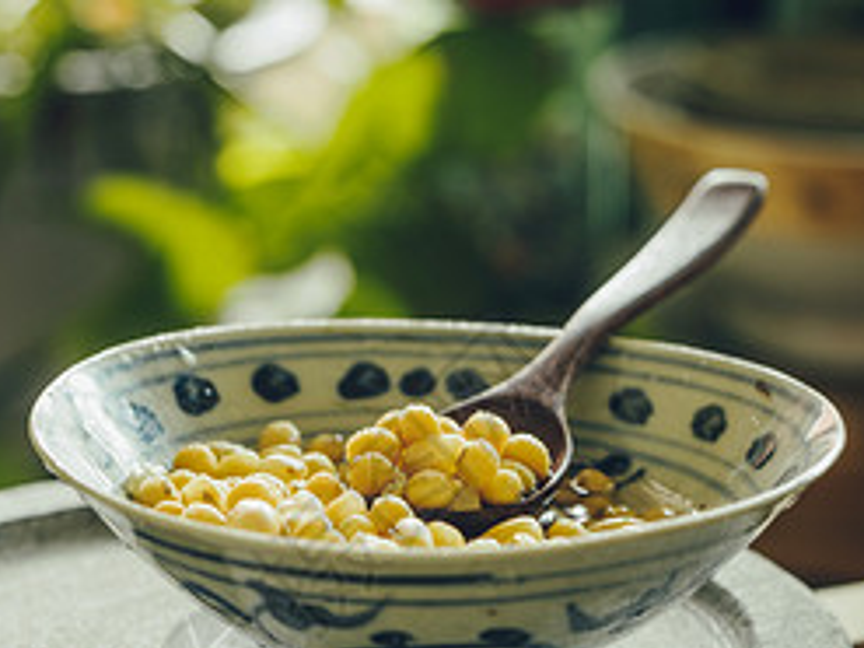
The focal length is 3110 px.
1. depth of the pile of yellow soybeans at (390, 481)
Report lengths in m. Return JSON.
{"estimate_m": 0.639}
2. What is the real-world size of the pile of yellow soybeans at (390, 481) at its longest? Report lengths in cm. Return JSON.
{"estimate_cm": 11.3}
